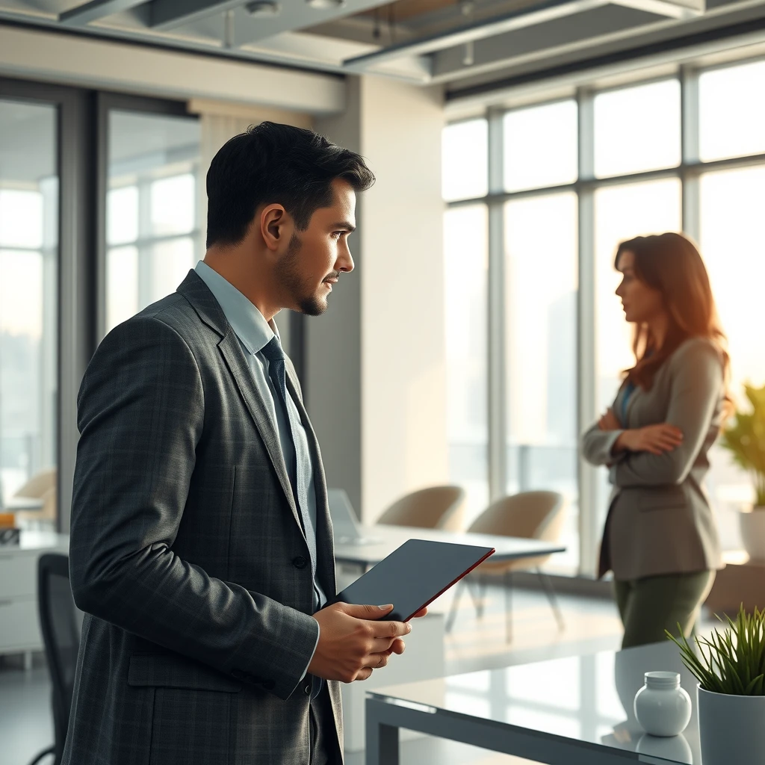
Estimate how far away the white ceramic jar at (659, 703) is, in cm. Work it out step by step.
Endpoints: (662, 671), (662, 736)
True size ≈ 11.1 cm
Size in the image = 736 - 671 = 65 px
Focal length ≈ 1130 px
Depth = focal length × true size / size in the image = 1130 × 11.1 / 65 = 193.0 cm
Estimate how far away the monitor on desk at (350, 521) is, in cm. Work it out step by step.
Endpoints: (342, 489), (342, 544)
True size ≈ 25.5 cm
Size in the image = 544 - 489 = 55 px
Depth = focal length × true size / size in the image = 1130 × 25.5 / 55 = 523.9 cm
